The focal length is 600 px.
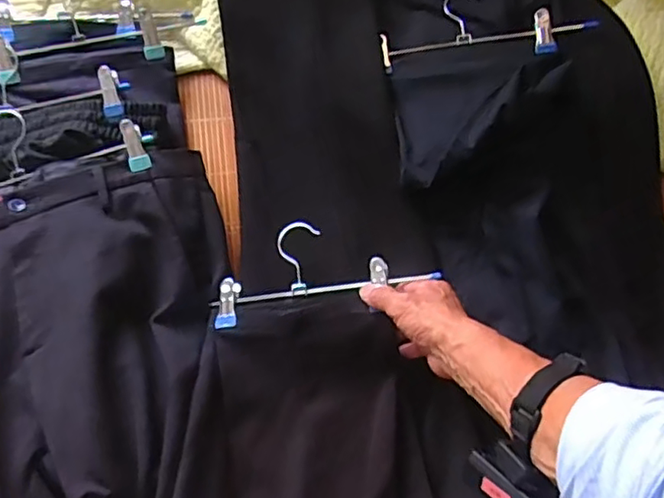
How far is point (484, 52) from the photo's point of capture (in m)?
0.712

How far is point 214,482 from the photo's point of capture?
57.4 centimetres

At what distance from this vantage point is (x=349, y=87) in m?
0.698

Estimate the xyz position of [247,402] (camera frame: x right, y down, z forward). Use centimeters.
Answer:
(-8.6, 15.7, 60.5)

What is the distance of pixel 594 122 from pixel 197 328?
48.8 cm

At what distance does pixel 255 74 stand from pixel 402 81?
17.5 centimetres

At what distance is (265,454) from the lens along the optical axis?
59.1cm

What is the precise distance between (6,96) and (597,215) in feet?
2.268

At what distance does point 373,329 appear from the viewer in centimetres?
61.0

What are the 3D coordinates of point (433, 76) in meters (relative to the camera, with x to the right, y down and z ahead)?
(0.118, -0.197, 0.697)

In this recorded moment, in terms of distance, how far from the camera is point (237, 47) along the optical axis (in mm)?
737

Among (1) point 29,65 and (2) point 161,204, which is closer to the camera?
(2) point 161,204

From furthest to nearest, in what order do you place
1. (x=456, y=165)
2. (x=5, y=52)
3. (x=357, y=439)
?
1. (x=5, y=52)
2. (x=456, y=165)
3. (x=357, y=439)

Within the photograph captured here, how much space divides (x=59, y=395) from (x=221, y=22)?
18.45 inches

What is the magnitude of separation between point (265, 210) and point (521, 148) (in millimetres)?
290

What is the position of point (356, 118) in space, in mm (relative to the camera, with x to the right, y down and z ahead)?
(28, -146, 685)

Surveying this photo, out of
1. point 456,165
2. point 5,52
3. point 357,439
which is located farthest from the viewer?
point 5,52

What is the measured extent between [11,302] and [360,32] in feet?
1.603

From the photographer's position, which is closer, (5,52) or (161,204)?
(161,204)

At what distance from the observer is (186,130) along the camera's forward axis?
752 mm

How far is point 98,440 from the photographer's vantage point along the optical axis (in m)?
0.558

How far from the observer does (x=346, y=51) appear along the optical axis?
715mm
